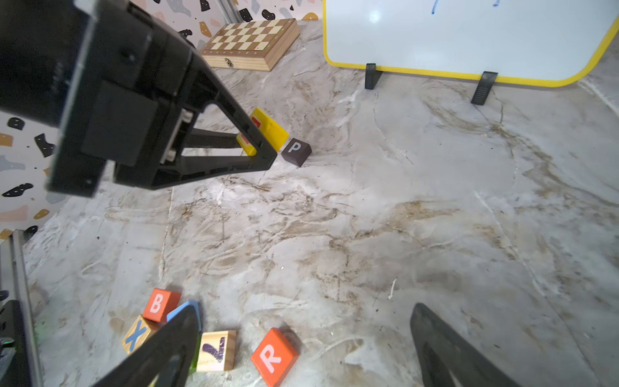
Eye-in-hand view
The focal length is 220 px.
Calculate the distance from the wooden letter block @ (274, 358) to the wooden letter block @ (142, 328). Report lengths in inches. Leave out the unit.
6.4
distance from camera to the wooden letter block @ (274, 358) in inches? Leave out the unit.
7.2
